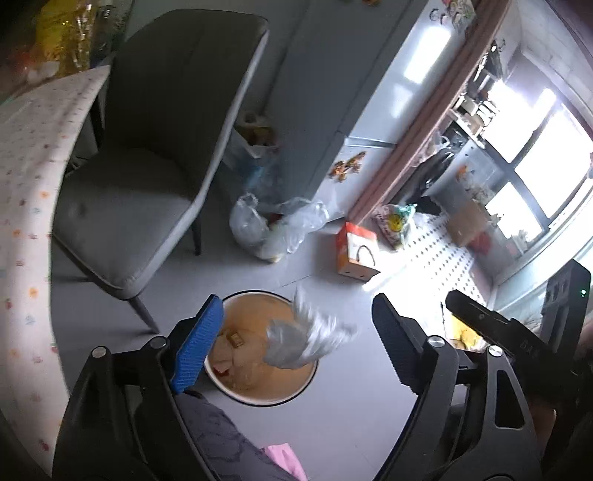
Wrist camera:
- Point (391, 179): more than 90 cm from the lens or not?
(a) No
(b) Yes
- b
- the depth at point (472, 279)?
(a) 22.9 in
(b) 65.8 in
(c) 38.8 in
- b
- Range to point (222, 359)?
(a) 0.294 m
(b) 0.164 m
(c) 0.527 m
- c
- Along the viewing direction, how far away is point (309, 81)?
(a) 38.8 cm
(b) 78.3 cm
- b
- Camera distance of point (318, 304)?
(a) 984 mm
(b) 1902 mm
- a
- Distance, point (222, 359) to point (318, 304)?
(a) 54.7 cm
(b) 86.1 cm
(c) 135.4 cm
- a
